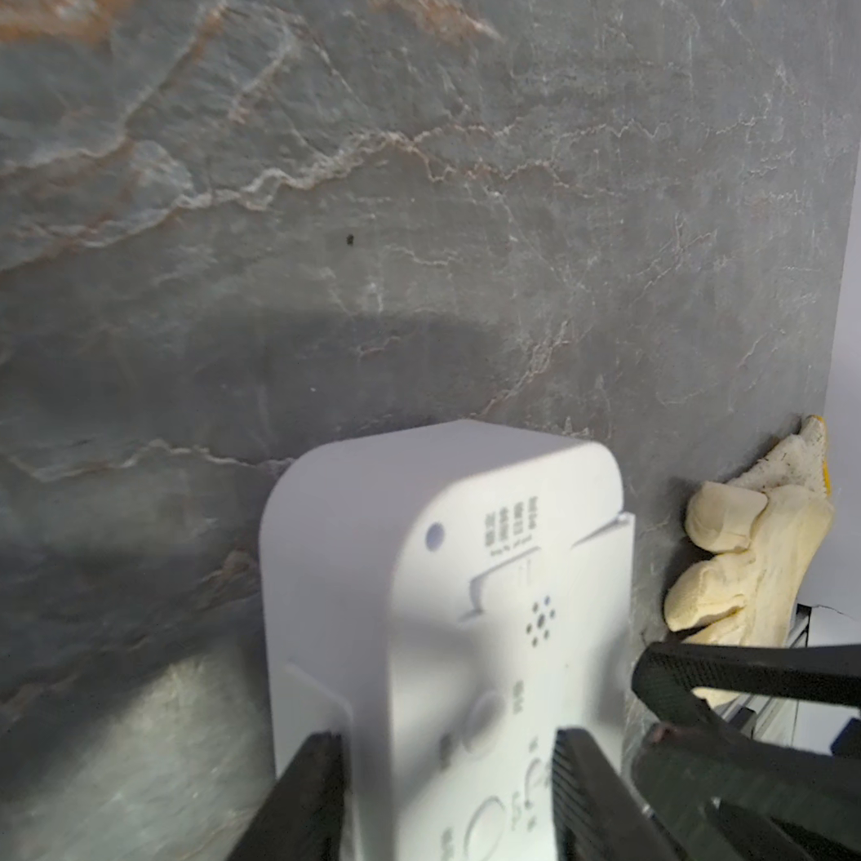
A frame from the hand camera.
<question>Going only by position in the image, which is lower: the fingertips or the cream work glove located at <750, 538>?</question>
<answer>the fingertips</answer>
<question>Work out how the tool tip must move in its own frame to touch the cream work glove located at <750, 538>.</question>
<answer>18.7 cm to the right / 10.2 cm down / 20.8 cm forward</answer>
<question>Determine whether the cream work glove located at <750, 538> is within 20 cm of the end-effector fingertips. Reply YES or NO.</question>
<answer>NO</answer>
